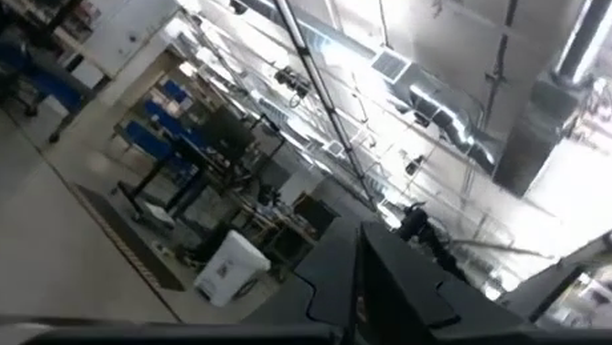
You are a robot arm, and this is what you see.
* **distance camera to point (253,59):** 18.3 feet
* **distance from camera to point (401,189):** 19.5 feet
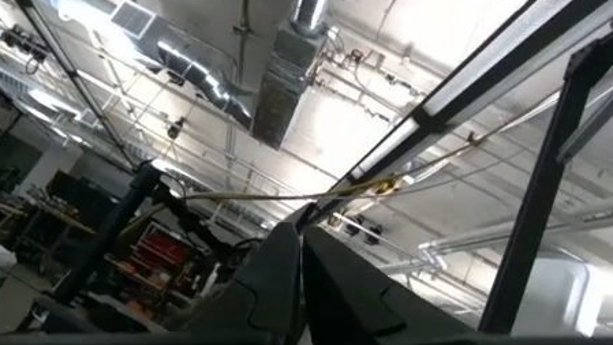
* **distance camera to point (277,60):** 10.3 feet
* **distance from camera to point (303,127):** 14.0 feet
